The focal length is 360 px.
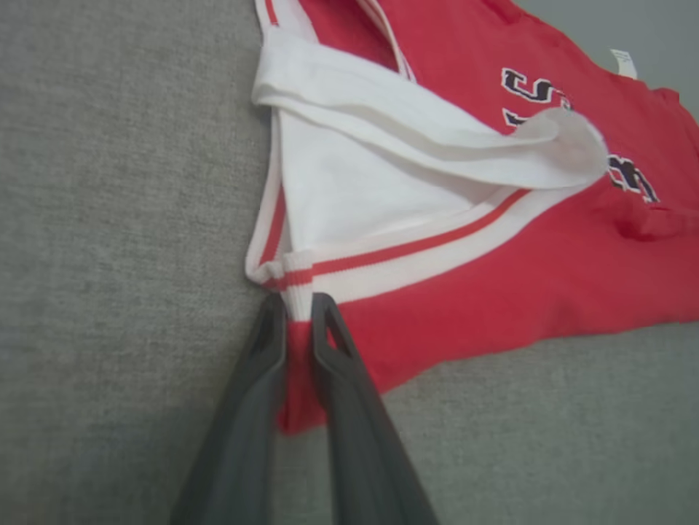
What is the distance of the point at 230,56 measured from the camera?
0.124 m

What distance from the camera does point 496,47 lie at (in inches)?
8.95

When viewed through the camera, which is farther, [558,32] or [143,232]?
[558,32]

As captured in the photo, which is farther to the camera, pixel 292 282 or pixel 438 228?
pixel 438 228

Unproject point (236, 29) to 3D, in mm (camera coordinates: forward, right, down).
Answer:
(131, -42, -87)

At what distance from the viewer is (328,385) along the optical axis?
74mm

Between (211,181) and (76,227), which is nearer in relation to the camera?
(76,227)

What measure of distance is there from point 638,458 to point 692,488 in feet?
0.190

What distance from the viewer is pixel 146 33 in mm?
110

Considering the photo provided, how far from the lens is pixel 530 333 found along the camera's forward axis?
142mm

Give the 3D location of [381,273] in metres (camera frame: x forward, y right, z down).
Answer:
(0.117, 0.010, 0.004)

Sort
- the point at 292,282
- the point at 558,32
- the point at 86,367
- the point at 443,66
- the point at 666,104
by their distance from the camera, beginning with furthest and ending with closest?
the point at 666,104
the point at 558,32
the point at 443,66
the point at 292,282
the point at 86,367

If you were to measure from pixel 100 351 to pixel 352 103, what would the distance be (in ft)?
0.347

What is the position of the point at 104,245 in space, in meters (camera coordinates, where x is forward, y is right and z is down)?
(0.082, -0.061, -0.004)

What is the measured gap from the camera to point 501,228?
15.0cm

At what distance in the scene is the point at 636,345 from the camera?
19.5 cm

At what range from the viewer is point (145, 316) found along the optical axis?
81 millimetres

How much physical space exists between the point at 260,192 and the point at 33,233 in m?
0.060

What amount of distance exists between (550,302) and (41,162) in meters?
0.176

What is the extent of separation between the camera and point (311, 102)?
0.391 feet

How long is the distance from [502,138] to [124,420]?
0.151m

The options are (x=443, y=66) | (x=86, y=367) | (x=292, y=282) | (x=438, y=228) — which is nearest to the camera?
(x=86, y=367)

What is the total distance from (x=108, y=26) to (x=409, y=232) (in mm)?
117
